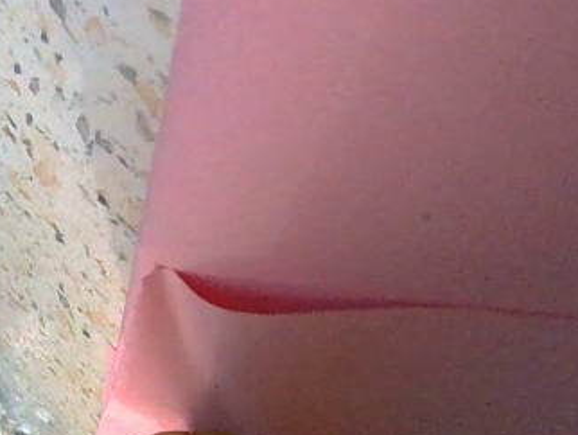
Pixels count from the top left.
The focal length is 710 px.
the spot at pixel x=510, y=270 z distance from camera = 4.7 cm
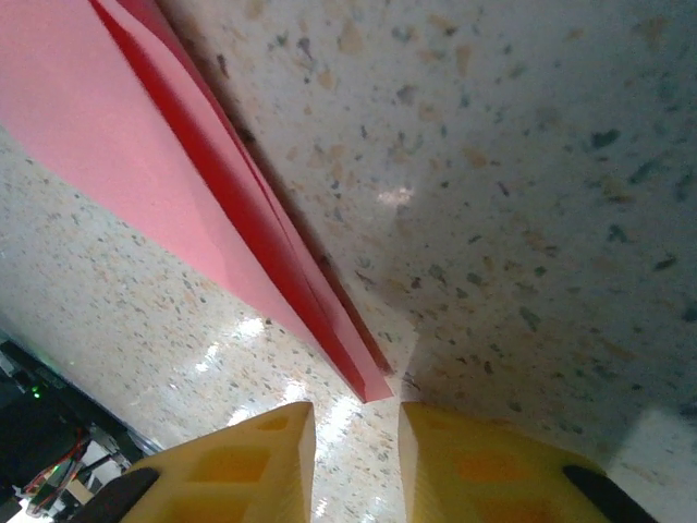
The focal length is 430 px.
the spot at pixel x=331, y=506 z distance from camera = 15.7 cm
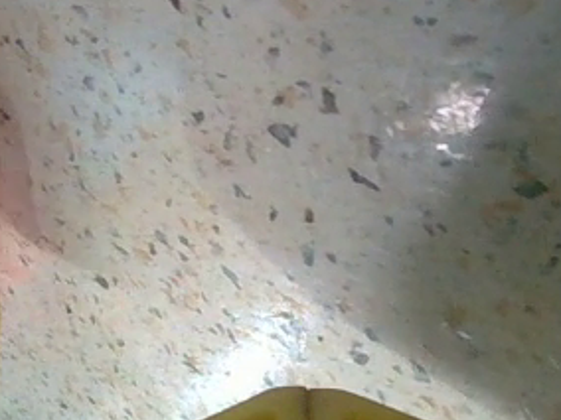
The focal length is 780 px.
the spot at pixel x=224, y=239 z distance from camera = 11.6 cm
